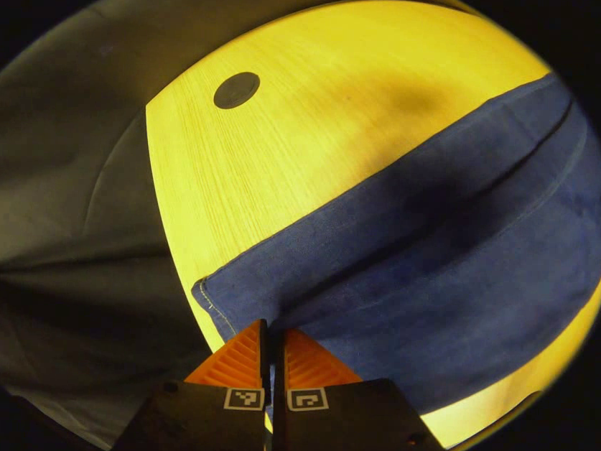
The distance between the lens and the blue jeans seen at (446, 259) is 98 millimeters.
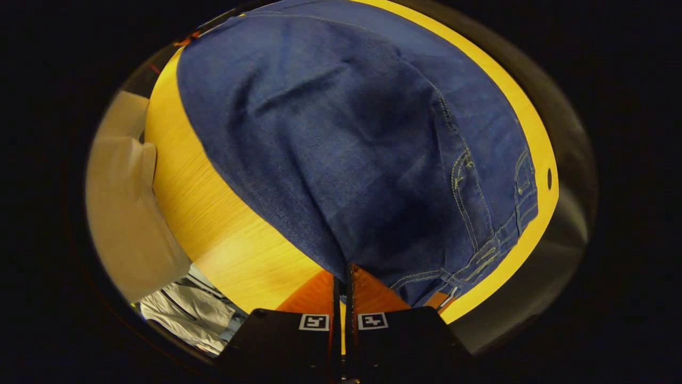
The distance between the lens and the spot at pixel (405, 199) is 109 millimeters.
